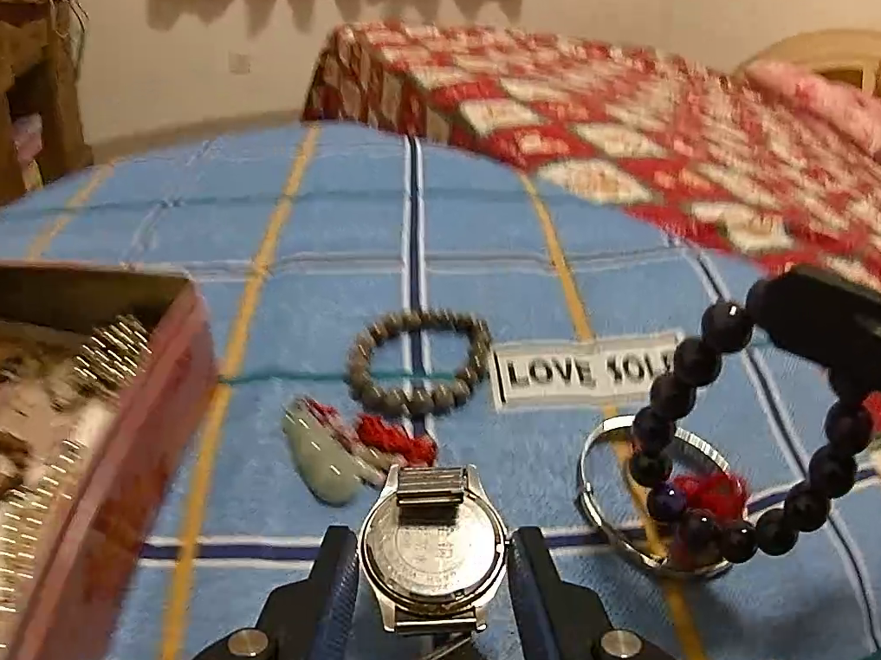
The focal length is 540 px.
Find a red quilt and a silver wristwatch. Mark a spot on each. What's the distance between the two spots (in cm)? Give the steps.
Red quilt: pixel (728, 155), depth ~ 55.6 cm
Silver wristwatch: pixel (431, 558), depth ~ 11.9 cm
Difference across the image ~ 52.6 cm
Depth difference = 55.6 - 11.9 = 43.7 cm
Straight-line distance = sqrt(difference across the image**2 + depth difference**2) = sqrt(52.6**2 + 43.7**2) = 68.4 cm
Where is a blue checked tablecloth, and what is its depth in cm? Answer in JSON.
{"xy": [599, 242], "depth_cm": 29.0}
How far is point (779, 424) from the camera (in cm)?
19.8
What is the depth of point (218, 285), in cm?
24.6
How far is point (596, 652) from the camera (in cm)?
7.5
